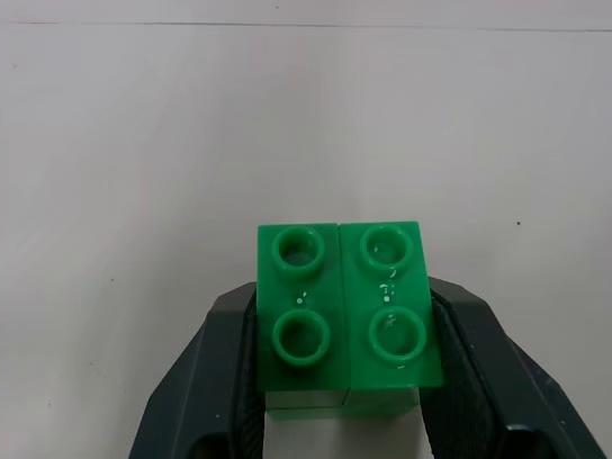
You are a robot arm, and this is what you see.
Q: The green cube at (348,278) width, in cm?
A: About 3.2 cm.
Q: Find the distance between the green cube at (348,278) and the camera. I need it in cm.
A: About 8.3 cm.
